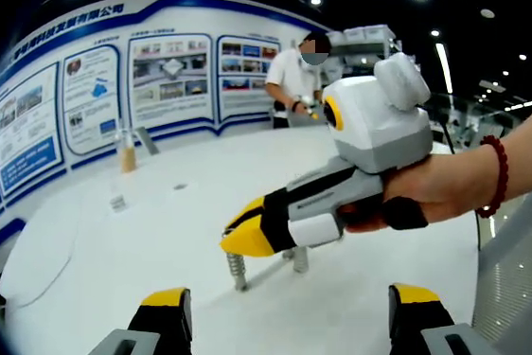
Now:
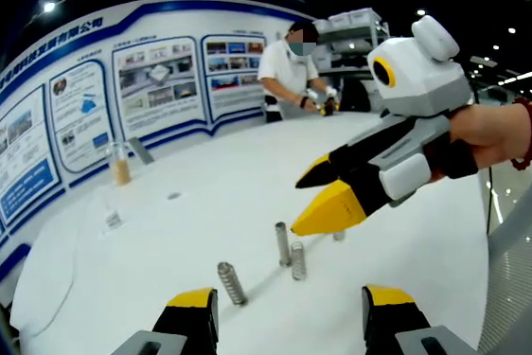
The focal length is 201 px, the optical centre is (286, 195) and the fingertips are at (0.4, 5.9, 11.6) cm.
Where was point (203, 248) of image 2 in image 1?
[200, 243]
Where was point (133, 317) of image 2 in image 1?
[127, 298]
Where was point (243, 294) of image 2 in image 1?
[246, 281]
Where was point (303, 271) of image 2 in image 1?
[305, 265]
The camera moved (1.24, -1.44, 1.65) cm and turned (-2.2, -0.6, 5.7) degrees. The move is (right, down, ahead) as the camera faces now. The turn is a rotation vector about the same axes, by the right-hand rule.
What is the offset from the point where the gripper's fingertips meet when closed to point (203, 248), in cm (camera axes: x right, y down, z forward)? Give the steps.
Match in image 1: (200, 243)
Lens distortion: too large to triangulate
Depth by eye: about 26.8 cm
Right of the camera: about -11.9 cm
Down from the camera: about 7.7 cm
Offset = (right, down, depth) - fingertips = (-11.9, 7.7, 26.8) - (0.4, 5.9, 11.6) = (-12.3, 1.8, 15.2) cm
If I closed now, would that point be between the fingertips? no
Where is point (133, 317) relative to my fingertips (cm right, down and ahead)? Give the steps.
Match in image 1: (127, 298)
Lens distortion: too large to triangulate
Depth by eye: about 15.4 cm
Right of the camera: about -18.2 cm
Down from the camera: about 14.7 cm
Offset = (right, down, depth) - fingertips = (-18.2, 14.7, 15.4) - (0.4, 5.9, 11.6) = (-18.6, 8.8, 3.8) cm
If I closed now, would that point be between the fingertips? no
